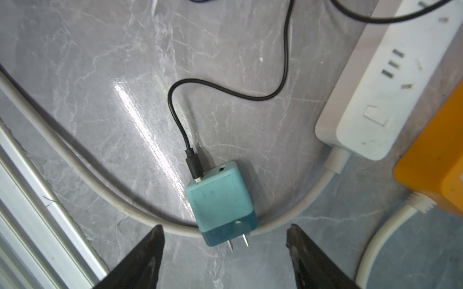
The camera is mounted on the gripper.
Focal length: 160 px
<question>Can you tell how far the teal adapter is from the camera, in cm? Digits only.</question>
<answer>11.3</answer>
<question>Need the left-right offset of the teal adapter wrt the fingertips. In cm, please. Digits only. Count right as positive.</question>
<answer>-0.6</answer>
